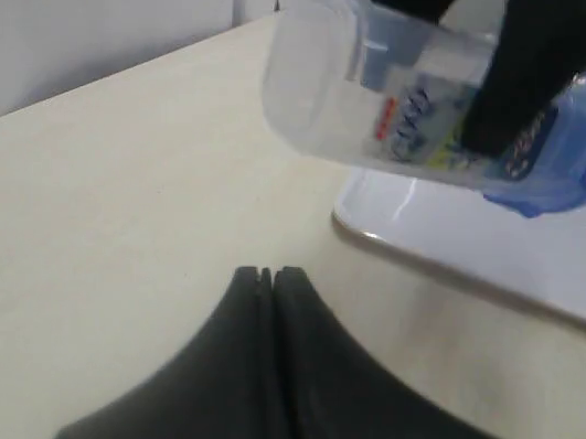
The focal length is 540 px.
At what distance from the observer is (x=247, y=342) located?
8.4 centimetres

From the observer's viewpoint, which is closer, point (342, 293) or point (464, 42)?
point (464, 42)

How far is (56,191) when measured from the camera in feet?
1.268

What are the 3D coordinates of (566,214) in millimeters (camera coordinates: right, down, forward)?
(239, -5, 487)

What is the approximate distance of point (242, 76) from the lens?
62.7cm

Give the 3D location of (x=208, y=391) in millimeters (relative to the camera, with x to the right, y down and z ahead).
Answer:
(-11, 21, 69)

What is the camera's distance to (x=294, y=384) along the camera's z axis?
7.4 cm

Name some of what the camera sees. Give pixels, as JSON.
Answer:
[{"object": "clear container", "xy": [369, 102]}]

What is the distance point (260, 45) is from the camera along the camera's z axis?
73.0 centimetres

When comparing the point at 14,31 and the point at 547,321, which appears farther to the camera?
the point at 14,31

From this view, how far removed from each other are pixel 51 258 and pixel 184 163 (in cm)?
14.5

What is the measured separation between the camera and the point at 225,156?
467 millimetres

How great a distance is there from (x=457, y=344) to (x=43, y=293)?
0.799ft

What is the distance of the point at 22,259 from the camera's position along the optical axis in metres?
0.327

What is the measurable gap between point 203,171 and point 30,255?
0.153 meters

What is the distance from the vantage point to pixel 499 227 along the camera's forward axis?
0.448 meters

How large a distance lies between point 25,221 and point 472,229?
329mm

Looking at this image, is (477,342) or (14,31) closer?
(477,342)
